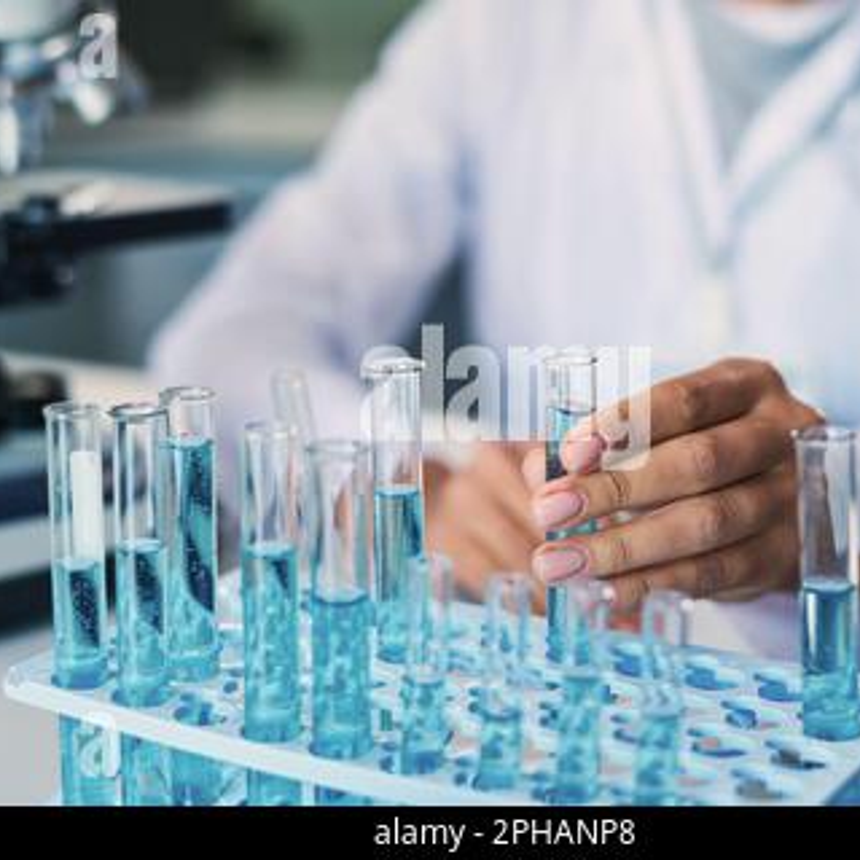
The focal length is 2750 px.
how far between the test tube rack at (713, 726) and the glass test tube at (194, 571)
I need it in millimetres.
158 mm
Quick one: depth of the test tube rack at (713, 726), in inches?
29.9 in
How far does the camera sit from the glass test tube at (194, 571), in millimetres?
799 mm
